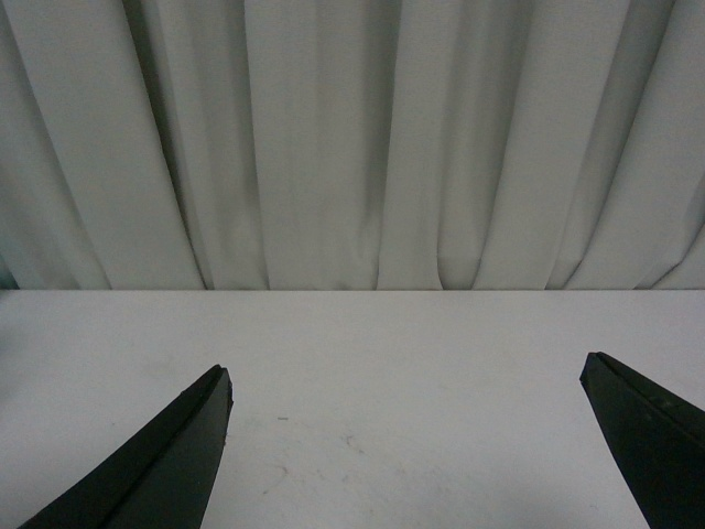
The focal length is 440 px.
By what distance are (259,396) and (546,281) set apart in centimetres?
39.5

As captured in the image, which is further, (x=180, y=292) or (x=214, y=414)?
(x=180, y=292)

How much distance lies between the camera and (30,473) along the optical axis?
0.362 m

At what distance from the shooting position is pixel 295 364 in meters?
0.474

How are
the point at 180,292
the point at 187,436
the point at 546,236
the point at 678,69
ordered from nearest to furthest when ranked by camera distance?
the point at 187,436
the point at 678,69
the point at 546,236
the point at 180,292

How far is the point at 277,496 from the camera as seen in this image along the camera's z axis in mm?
342

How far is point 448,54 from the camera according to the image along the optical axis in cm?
40.5

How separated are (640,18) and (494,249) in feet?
0.874

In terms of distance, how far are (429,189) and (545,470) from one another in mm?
295

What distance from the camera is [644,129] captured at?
0.440 m

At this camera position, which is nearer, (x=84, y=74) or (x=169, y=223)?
(x=84, y=74)

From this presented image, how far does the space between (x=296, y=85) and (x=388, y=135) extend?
0.110 metres

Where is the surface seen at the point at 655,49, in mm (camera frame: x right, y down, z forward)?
(290, -211, 415)

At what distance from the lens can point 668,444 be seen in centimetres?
7.6

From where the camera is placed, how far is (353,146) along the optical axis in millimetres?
472

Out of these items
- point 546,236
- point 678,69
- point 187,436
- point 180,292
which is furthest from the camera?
point 180,292

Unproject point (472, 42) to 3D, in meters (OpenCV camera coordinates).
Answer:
(0.114, -0.217, 0.415)

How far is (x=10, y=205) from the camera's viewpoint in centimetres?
52.3

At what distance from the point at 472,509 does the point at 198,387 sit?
315 millimetres

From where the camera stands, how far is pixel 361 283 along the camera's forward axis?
59.0 cm

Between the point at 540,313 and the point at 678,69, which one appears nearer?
the point at 678,69

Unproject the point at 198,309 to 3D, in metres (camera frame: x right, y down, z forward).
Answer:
(-0.198, 0.050, 0.563)

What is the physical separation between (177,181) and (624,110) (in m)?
0.491
